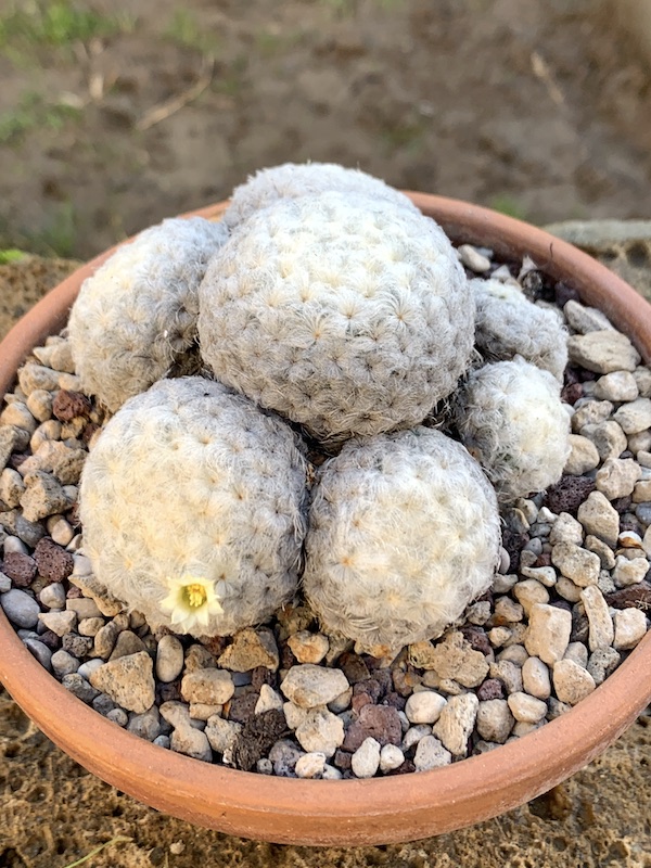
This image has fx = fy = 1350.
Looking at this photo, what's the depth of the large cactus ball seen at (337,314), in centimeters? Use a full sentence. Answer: The distance from the camera to the large cactus ball seen at (337,314) is 29.8 cm.
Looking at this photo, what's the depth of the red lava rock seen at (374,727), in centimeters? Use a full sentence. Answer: The distance from the camera to the red lava rock seen at (374,727) is 32.3 cm.
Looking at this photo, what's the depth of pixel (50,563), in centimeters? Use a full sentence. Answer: The distance from the camera to pixel (50,563) is 35.1 cm.
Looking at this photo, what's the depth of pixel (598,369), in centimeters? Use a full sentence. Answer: The distance from the camera to pixel (598,369) is 39.0 cm.
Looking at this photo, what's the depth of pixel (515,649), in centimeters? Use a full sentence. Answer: The distance from the camera to pixel (515,649) is 33.7 cm.
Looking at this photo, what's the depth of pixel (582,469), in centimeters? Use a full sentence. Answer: The distance from the camera to pixel (582,469) is 36.8 cm.
